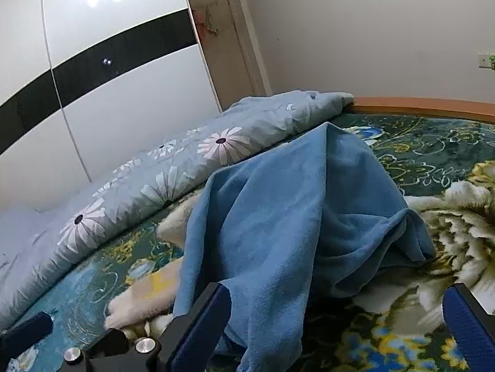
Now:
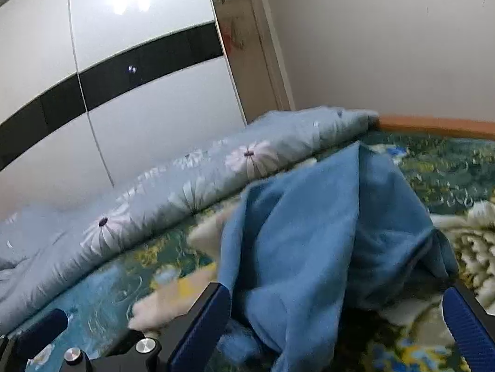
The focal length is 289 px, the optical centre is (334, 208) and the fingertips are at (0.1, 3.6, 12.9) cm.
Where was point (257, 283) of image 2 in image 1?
[221, 275]
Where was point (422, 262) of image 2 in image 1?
[396, 245]
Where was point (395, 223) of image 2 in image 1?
[366, 206]
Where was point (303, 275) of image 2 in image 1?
[266, 265]
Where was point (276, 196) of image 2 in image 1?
[241, 182]
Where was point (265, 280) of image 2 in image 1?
[229, 272]
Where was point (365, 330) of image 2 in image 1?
[340, 319]
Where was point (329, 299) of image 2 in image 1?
[294, 289]
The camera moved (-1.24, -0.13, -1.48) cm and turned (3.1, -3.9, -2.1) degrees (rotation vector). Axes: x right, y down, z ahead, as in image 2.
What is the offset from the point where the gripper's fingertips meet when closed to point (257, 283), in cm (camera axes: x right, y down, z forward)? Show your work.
Match in image 1: (221, 275)
Lens distortion: too large to triangulate
Estimated depth: about 24.4 cm
Right of the camera: about -6.9 cm
Down from the camera: about 6.7 cm
Offset = (right, down, depth) - fingertips = (-6.9, 6.7, 24.4) - (0.1, 3.6, 12.9) = (-7.0, 3.1, 11.5) cm
Between the fingers? no
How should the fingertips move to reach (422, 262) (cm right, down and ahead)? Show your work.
Match in image 1: (396, 245)
Lens distortion: small
With the camera's turn undone = (396, 245) rotated by (-3.1, 3.9, 2.1) degrees = (416, 264)
Disparity in x = 416 - 422 = -6 px, too small to triangulate
Estimated depth: about 29.2 cm
Right of the camera: about 9.3 cm
Down from the camera: about 5.7 cm
Offset = (right, down, depth) - fingertips = (9.3, 5.7, 29.2) - (0.1, 3.6, 12.9) = (9.2, 2.1, 16.3) cm
Between the fingers? no
